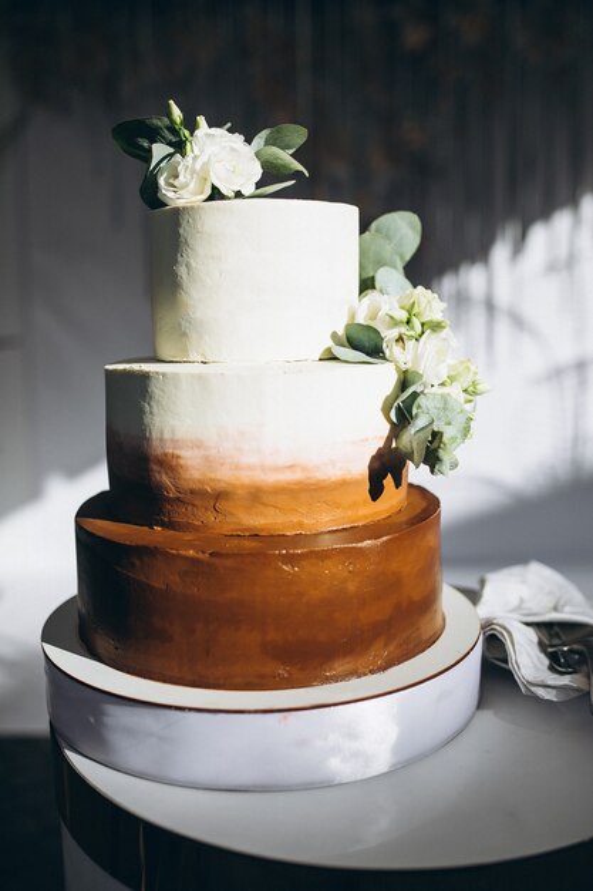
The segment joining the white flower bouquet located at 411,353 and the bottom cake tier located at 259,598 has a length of 8.4in.
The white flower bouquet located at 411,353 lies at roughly 39.0in from the camera.
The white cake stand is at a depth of 35.7in.
